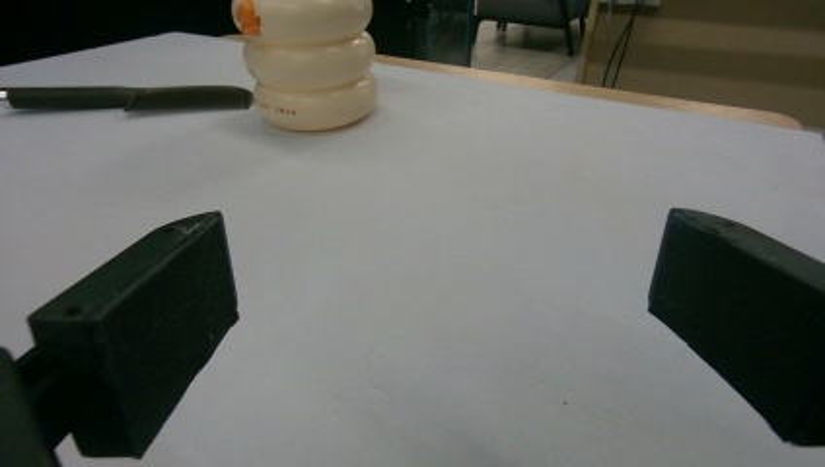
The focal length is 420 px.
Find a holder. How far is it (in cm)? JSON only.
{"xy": [310, 67], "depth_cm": 30.3}
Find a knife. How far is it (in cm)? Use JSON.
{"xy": [125, 100], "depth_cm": 38.8}
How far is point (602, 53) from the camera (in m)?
1.377
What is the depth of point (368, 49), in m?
0.329
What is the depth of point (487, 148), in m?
0.308
